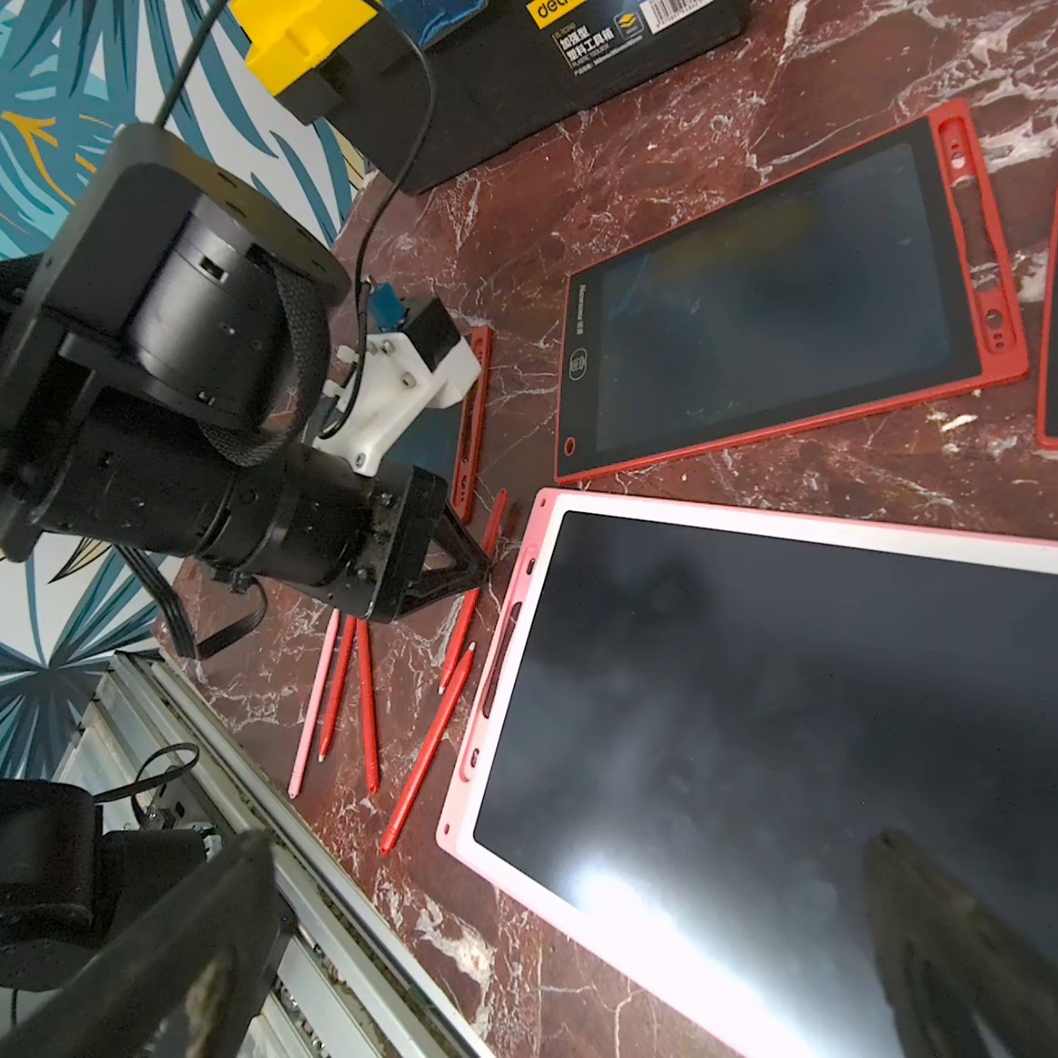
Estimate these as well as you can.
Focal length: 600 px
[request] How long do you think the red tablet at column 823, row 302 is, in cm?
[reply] Looks like 22.3 cm.
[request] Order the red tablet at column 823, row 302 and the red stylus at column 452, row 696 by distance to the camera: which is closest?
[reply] The red tablet, it seems.
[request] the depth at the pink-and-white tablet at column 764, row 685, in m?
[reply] Somewhere near 0.246 m.
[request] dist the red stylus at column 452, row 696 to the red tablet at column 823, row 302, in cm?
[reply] approx 27.3 cm
